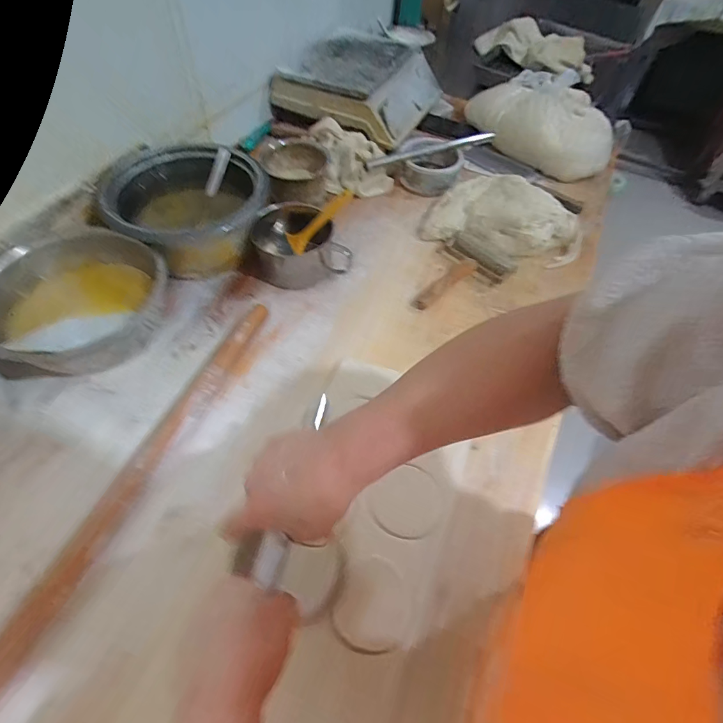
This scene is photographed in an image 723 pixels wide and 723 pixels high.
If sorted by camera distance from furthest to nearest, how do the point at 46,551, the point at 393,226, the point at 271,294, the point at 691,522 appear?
the point at 393,226
the point at 271,294
the point at 46,551
the point at 691,522

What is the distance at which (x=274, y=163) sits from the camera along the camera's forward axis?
32.56 inches

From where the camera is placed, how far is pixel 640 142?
174.1cm

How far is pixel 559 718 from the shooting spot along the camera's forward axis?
194 mm

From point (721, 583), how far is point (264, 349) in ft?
1.835

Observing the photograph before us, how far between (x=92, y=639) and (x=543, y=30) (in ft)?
5.200

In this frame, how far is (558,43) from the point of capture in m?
1.063

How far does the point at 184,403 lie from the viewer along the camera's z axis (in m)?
0.549

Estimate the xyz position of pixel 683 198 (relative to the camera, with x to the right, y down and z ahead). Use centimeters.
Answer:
(133.2, -67.2, 171.2)

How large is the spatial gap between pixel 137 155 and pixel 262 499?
25.32 inches

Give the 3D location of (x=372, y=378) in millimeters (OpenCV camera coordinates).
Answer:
(17, 25, 613)

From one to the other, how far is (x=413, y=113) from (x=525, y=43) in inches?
20.64

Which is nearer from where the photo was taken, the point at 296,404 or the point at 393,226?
the point at 296,404

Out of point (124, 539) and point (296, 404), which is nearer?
point (124, 539)

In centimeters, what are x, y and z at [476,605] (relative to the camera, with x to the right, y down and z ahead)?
(12.4, 26.2, 44.4)

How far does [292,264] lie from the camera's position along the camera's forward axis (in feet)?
2.206

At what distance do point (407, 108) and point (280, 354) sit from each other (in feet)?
2.307

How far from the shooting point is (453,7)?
45.72 inches

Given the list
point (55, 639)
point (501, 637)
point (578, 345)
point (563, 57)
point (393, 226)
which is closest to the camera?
point (578, 345)

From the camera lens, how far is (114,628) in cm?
42.8

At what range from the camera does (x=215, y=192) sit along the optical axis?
722 mm

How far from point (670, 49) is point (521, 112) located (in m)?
1.308

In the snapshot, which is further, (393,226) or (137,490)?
(393,226)
